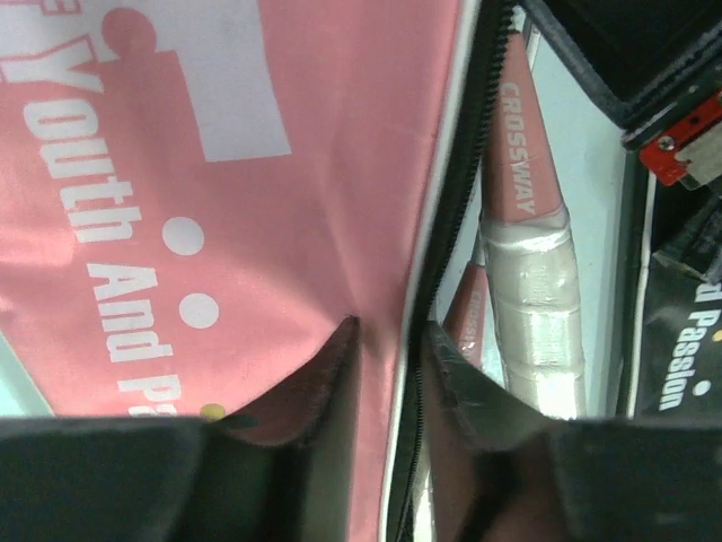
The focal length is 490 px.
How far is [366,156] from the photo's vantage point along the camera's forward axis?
138 millimetres

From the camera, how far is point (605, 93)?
0.278 feet

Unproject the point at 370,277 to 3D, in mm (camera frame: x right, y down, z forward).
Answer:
(3, 2, 151)

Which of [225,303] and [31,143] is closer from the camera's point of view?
[31,143]

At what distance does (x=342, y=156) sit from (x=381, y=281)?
0.039 metres

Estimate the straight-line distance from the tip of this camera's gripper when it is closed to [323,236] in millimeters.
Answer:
36

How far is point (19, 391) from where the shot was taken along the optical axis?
0.573ft

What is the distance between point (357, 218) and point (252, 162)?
35mm

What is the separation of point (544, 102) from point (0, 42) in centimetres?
18.1

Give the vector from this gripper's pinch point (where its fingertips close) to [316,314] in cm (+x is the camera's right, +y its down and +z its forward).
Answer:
(-2.4, -0.4, 1.5)

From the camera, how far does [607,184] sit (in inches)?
8.66

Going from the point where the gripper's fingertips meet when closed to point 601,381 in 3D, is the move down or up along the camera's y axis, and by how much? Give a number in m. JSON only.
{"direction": "down", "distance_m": 0.046}

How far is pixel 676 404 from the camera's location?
10.71 inches

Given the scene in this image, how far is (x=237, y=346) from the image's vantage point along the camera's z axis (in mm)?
169

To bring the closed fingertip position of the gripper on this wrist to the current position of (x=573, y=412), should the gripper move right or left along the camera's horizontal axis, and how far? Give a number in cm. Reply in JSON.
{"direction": "right", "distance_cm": 4.9}

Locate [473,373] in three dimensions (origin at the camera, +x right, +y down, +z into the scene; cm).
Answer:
(2.3, 2.1, 9.8)

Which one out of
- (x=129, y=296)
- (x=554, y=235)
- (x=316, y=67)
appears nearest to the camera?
(x=554, y=235)

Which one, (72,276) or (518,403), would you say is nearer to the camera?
(518,403)

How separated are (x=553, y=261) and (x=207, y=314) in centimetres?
11.0

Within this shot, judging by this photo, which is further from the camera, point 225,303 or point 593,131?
point 593,131

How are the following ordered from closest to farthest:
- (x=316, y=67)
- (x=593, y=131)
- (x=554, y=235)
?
(x=554, y=235), (x=316, y=67), (x=593, y=131)

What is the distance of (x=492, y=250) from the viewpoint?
11.7 cm

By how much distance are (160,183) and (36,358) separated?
0.071 meters

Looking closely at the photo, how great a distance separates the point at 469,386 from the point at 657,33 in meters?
0.071

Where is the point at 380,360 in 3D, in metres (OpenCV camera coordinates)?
(0.007, 0.029, 0.156)

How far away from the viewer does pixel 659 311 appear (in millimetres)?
239

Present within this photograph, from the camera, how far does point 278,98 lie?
5.46 inches
